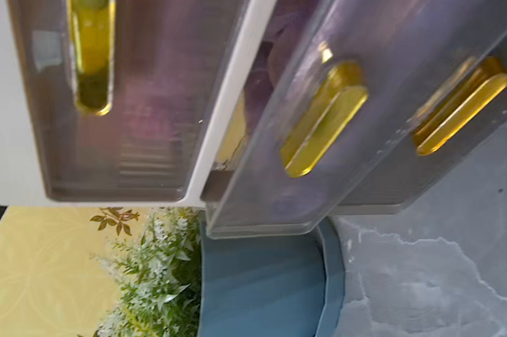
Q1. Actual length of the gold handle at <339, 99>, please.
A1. ~4.5 cm

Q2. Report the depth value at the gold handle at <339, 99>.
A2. ~11.1 cm

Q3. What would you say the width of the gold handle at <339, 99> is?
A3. ~1.3 cm

